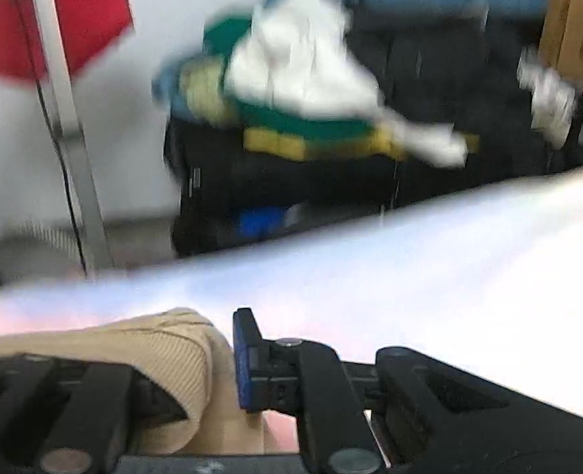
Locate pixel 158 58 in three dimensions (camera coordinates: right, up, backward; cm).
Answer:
(-35.1, 48.4, -124.1)

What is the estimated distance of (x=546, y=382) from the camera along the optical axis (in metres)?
0.24

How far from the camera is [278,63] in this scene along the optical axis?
0.87m

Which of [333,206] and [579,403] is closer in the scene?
[579,403]

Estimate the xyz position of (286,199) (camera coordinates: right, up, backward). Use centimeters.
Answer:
(-0.9, 7.1, -92.3)

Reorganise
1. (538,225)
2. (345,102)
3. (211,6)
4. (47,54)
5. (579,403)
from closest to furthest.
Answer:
(579,403) → (538,225) → (47,54) → (345,102) → (211,6)

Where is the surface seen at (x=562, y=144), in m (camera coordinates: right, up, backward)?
(0.614, 0.193, -0.974)

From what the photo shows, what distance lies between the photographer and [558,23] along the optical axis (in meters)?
1.16

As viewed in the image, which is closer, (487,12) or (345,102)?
(345,102)

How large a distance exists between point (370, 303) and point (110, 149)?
1.24 meters

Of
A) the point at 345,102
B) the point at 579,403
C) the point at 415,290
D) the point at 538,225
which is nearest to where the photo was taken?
the point at 579,403

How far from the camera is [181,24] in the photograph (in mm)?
1211

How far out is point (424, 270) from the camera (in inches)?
11.80

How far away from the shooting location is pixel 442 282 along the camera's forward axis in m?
0.29

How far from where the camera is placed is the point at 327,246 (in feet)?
1.03

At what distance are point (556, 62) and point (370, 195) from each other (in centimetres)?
75.9

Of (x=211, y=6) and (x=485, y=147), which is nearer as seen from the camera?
(x=485, y=147)

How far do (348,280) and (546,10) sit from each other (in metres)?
1.35

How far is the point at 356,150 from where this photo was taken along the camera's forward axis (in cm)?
89.3

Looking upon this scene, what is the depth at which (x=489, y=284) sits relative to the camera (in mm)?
292

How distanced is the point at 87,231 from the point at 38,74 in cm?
34.4

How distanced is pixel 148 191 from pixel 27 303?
1.20 metres
